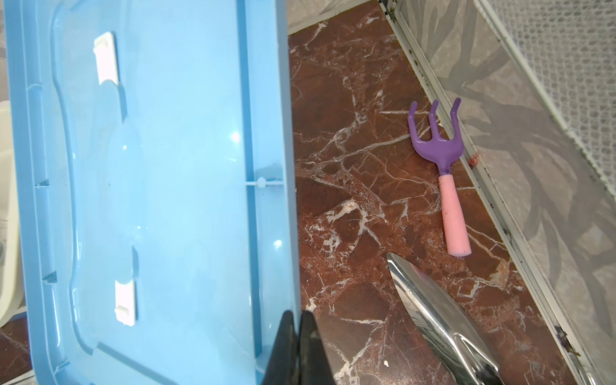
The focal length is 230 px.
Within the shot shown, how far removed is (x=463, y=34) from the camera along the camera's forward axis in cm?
35.1

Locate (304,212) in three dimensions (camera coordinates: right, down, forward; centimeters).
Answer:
(-0.8, 2.9, 35.9)

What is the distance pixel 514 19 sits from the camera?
17.0 centimetres

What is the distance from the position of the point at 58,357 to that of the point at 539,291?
530 millimetres

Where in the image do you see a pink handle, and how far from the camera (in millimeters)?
(455, 216), 316 millimeters

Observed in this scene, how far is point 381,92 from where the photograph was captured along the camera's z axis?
38.9 centimetres

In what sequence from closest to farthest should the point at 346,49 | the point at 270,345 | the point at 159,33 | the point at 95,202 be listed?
the point at 270,345
the point at 159,33
the point at 95,202
the point at 346,49

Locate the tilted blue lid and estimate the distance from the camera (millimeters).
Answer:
(155,162), 125 millimeters

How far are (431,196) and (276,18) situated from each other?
1.105ft

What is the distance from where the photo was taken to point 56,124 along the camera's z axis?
0.164m

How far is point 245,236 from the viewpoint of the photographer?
10.0cm

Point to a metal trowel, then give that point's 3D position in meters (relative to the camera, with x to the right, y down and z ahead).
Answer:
(435, 320), at (0.161, 0.152, 0.302)

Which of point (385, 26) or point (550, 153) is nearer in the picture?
point (550, 153)

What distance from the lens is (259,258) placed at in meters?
0.097

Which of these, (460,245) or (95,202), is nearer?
(95,202)

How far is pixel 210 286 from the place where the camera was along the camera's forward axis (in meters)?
0.113

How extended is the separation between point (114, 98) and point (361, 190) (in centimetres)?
30.4

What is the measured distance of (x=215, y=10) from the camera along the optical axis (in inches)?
4.04

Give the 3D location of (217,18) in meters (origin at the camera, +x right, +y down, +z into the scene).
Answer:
(-0.042, -0.075, 0.102)

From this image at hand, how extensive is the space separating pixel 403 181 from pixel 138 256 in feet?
1.098
